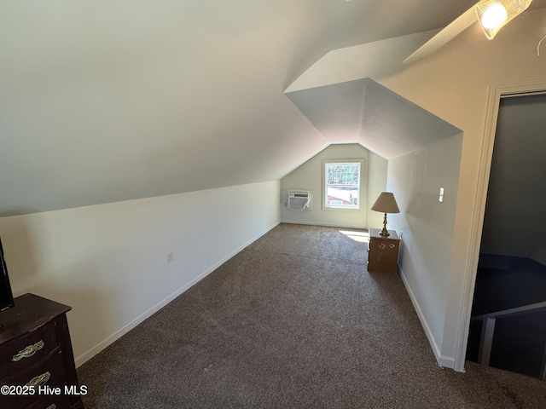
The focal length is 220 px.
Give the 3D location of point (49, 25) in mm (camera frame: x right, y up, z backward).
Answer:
(-654, 524, -638)

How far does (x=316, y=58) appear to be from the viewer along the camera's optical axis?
5.18 ft

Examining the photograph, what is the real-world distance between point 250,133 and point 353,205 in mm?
4075

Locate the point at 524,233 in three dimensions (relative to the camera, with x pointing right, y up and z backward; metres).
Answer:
(2.31, -0.27, -2.00)

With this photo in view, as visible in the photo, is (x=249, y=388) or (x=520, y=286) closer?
(x=249, y=388)

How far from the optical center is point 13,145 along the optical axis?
2.93ft

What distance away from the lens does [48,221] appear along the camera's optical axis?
4.78 ft

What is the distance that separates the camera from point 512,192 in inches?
67.7

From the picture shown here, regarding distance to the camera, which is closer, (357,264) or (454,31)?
(454,31)

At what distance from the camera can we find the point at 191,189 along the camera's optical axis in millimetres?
2666

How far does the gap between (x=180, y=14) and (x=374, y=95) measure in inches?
58.3

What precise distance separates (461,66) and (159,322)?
3091mm

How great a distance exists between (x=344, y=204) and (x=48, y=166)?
5.30 m

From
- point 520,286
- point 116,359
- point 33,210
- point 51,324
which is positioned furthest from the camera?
point 520,286

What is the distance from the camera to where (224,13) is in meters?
0.88

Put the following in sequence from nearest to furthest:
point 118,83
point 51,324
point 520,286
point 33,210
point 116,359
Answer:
point 118,83 → point 51,324 → point 33,210 → point 116,359 → point 520,286

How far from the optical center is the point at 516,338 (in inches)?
77.2

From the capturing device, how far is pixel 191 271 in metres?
2.78

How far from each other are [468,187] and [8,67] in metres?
2.20

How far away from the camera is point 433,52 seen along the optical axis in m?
1.36

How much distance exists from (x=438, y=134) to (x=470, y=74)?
0.44m

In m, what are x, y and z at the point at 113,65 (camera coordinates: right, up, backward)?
(-0.61, 0.53, -0.83)

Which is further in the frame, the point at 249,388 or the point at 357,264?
the point at 357,264
